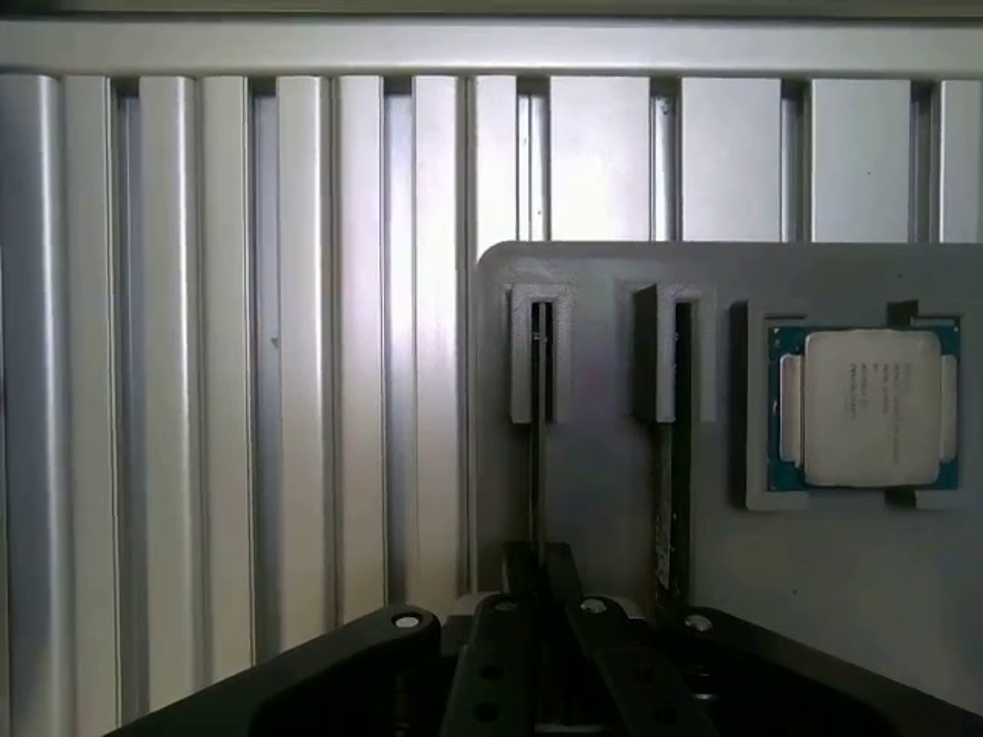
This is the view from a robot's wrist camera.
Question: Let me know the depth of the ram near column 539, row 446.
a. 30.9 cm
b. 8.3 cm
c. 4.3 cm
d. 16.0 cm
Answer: d. 16.0 cm

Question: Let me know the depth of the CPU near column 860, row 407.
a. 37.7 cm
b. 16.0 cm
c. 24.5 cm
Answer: b. 16.0 cm

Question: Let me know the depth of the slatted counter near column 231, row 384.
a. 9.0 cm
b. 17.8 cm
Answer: b. 17.8 cm

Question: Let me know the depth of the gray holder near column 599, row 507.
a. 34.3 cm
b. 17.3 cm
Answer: b. 17.3 cm

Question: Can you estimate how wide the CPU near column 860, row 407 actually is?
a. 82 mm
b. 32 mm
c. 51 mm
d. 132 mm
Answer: c. 51 mm

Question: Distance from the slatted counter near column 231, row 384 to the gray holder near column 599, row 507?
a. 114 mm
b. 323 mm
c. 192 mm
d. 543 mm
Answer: a. 114 mm

